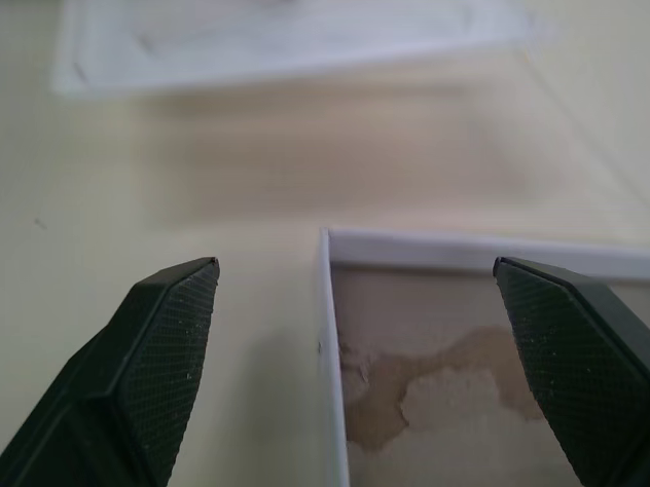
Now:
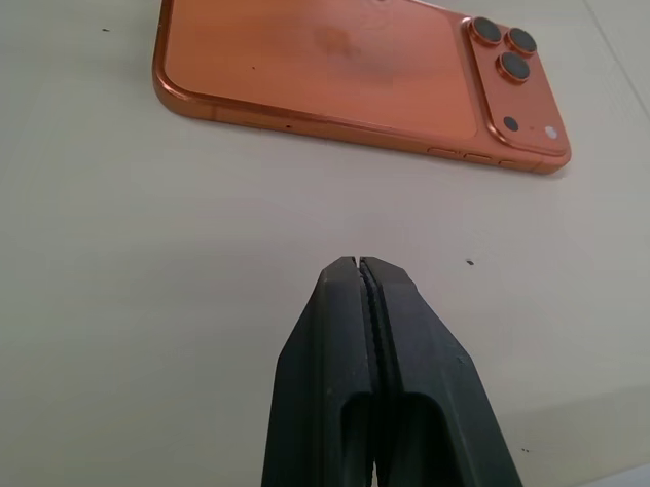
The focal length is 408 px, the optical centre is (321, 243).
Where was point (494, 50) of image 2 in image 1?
out of view
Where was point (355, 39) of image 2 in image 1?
out of view
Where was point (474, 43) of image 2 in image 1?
out of view
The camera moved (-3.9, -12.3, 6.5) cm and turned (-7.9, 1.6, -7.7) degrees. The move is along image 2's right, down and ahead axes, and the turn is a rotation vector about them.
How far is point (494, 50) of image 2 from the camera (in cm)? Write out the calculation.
Same point in image 1: out of view, so can't triangulate
Depth by eye ~ 18.5 cm
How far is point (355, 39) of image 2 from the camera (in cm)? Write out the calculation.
Same point in image 1: out of view, so can't triangulate
Depth by eye ~ 16.2 cm
